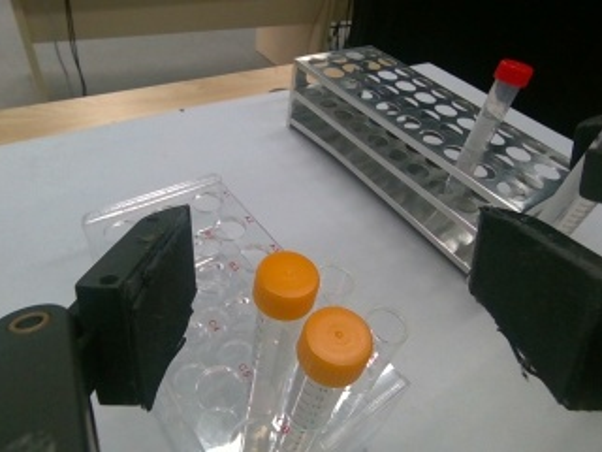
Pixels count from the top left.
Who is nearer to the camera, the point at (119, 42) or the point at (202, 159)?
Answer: the point at (202, 159)
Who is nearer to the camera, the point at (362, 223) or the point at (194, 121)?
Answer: the point at (362, 223)
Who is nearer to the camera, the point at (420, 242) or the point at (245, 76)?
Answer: the point at (420, 242)
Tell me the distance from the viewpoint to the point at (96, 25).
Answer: 52.8 inches
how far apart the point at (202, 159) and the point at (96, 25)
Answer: 50.9 inches
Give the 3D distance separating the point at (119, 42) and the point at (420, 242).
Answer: 95.3 inches
